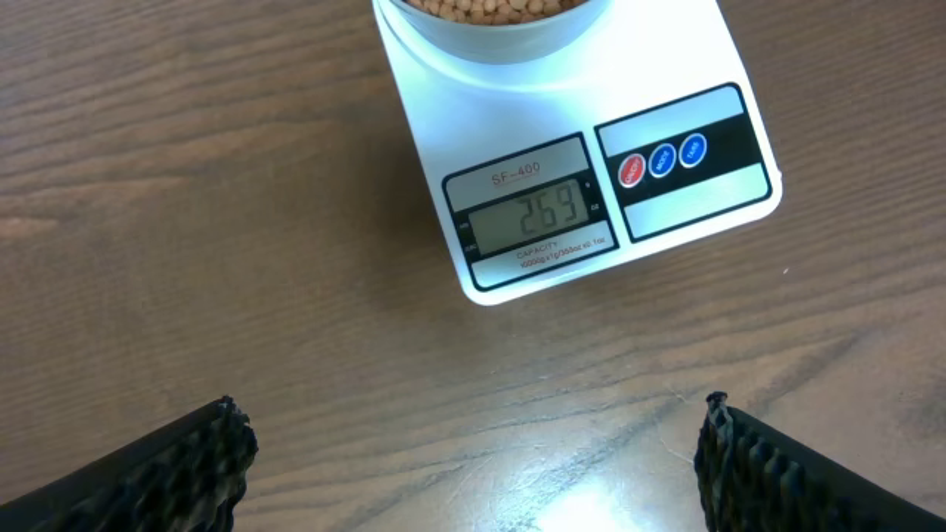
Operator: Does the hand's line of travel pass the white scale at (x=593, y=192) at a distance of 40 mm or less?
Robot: Nope
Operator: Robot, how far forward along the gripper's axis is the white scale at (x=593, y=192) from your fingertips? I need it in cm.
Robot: 13.9
